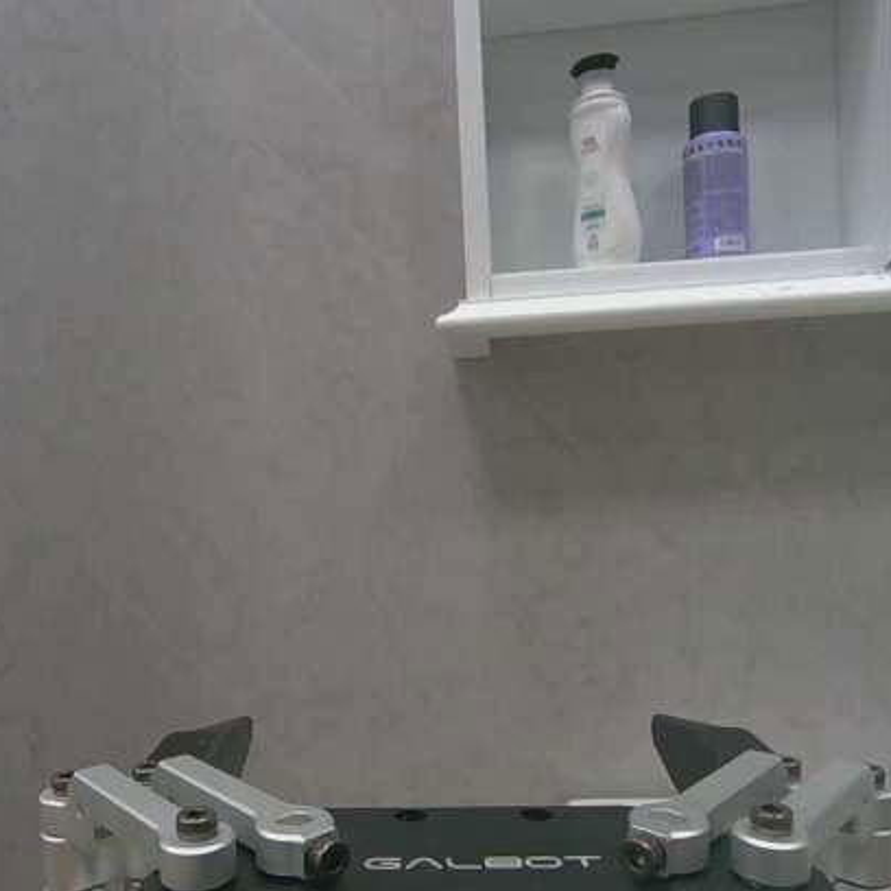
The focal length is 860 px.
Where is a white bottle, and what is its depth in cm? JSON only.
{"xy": [601, 164], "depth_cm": 58.3}
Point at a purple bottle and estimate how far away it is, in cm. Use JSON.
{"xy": [713, 177], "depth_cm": 59.3}
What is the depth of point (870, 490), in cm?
65.6
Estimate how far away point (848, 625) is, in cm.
66.6
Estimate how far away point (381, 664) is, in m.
0.72
